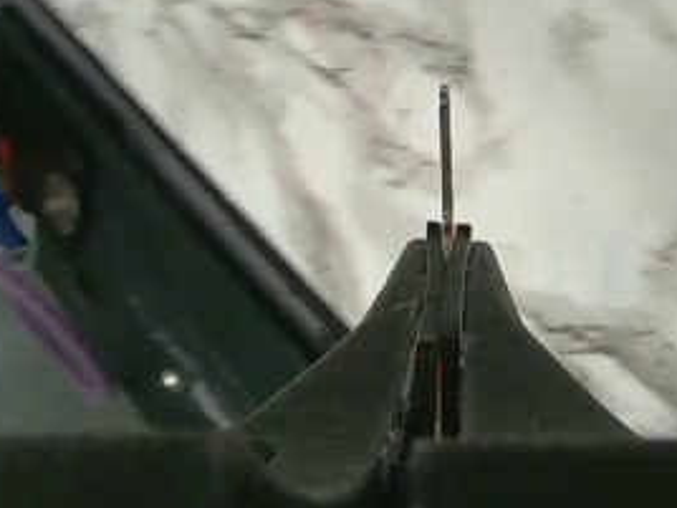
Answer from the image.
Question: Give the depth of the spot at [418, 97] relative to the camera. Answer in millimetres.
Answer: It's 279 mm away.

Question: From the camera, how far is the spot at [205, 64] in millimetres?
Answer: 365 mm from the camera.

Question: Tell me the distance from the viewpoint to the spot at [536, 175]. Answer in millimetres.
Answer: Depth: 253 mm.

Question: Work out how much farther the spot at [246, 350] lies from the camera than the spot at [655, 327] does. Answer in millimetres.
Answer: Around 168 mm deeper.

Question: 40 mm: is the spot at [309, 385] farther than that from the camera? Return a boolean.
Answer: true

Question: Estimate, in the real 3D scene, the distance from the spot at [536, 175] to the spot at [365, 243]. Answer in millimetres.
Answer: Around 83 mm, point to point.

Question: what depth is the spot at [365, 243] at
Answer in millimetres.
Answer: That's 322 mm.

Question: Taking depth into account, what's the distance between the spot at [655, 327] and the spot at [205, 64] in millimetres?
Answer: Just about 198 mm.

